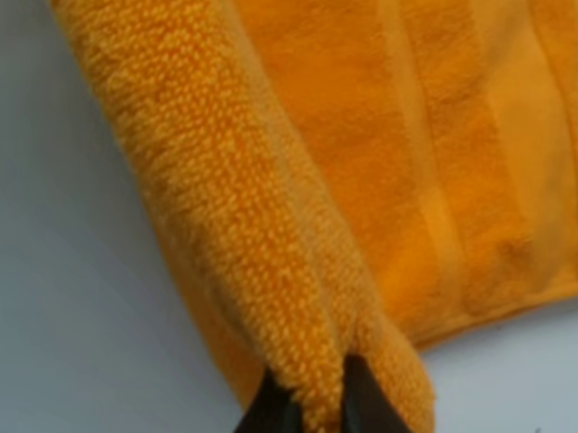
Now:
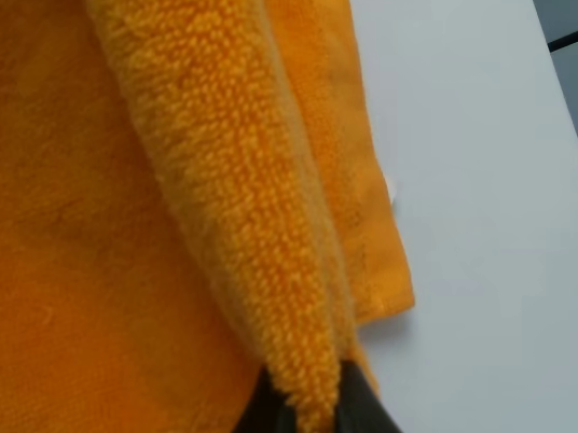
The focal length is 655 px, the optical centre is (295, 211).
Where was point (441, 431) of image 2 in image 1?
out of view
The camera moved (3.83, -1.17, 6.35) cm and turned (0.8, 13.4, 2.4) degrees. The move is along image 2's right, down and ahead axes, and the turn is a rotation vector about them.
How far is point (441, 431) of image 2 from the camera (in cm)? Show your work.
Same point in image 1: out of view, so can't triangulate
Estimated depth ~ 27.0 cm
